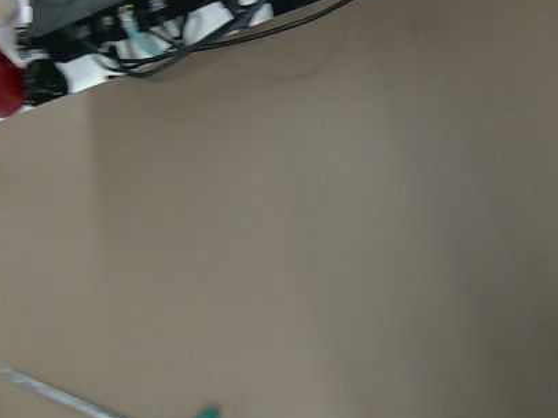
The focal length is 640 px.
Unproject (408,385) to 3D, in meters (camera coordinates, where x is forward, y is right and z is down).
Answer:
(0.419, 0.082, 0.112)

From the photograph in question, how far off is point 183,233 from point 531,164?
0.267 meters

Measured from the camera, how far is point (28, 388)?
0.514m

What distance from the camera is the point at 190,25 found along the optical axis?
639 mm

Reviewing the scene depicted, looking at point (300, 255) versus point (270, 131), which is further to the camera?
point (270, 131)

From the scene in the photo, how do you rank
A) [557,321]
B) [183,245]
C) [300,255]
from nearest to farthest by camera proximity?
[557,321]
[300,255]
[183,245]

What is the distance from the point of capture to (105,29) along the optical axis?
0.621 meters

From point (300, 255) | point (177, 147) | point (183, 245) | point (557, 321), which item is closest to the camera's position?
point (557, 321)

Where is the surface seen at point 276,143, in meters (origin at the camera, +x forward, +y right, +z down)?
(0.526, -0.002, -0.054)

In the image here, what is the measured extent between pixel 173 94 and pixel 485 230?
0.303 metres

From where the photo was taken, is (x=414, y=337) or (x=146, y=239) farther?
(x=146, y=239)

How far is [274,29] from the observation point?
557mm

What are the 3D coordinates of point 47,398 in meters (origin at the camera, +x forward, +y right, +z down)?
(0.504, -0.181, 0.148)

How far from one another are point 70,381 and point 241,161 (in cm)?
22.0

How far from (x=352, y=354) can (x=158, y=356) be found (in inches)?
5.87

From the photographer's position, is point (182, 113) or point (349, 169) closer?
point (349, 169)

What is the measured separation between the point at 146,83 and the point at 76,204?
0.132m

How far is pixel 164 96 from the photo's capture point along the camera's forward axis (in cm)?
58.8

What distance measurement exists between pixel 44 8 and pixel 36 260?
26.7 cm

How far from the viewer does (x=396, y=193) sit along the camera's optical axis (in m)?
0.474

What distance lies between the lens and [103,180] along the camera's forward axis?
0.572 metres

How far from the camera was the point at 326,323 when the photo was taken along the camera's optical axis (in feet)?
1.488

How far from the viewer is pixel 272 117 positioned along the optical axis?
0.537 meters
